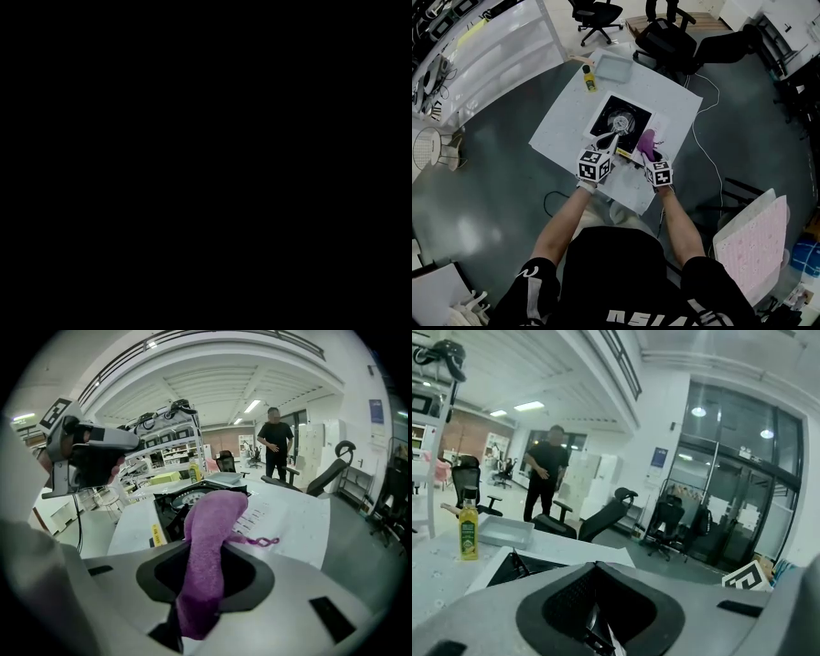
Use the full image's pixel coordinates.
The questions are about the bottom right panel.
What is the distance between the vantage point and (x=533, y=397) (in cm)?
262.3

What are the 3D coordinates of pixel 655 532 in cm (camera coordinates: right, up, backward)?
(73.4, -72.5, -247.6)

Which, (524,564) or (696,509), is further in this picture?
(696,509)

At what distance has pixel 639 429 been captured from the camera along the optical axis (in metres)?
3.269

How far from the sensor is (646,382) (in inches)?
127.47

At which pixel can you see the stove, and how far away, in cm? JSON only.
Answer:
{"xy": [517, 566], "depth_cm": 22.1}

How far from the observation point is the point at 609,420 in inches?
135.98

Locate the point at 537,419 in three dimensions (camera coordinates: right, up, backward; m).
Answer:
(-2.790, 2.763, -4.179)

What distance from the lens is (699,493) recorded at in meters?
2.894

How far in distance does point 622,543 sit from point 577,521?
1266 mm

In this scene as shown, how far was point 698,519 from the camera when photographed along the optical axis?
2773 millimetres

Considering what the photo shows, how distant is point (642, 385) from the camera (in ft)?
10.755

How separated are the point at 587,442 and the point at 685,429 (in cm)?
255.5

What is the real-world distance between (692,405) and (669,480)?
209.8 centimetres

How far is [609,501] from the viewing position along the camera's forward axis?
3.120 m

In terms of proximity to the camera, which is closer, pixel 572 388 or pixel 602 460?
pixel 572 388

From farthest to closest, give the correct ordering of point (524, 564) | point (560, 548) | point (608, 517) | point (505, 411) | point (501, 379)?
point (505, 411) > point (501, 379) > point (608, 517) > point (560, 548) > point (524, 564)

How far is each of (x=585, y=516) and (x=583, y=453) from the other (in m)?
1.551
